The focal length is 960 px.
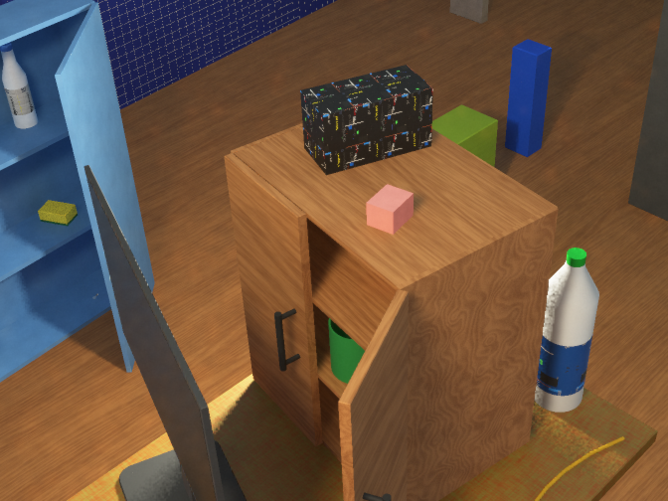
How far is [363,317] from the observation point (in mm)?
1378

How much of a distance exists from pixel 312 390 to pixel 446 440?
9.04 inches

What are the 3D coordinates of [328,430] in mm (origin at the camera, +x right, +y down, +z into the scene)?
(-9, 303, 1621)

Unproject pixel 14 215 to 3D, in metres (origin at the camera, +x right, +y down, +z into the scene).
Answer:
(-0.898, -0.099, 2.741)

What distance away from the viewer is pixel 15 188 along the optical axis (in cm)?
270.9

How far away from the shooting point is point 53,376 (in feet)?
8.933

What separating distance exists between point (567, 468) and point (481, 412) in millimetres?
204

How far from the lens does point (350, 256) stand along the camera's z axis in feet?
4.888

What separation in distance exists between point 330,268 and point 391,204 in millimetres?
236

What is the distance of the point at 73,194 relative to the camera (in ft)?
9.409

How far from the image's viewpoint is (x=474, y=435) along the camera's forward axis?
1474 mm

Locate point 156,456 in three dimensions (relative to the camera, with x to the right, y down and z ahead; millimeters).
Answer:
(-291, 338, 1592)

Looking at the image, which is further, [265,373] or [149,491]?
[265,373]

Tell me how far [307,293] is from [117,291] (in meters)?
0.314

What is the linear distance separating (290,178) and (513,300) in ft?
1.187

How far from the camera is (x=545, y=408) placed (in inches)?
64.86

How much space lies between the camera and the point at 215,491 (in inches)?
44.40

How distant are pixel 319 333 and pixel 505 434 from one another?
0.341 meters

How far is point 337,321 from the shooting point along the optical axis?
1374mm
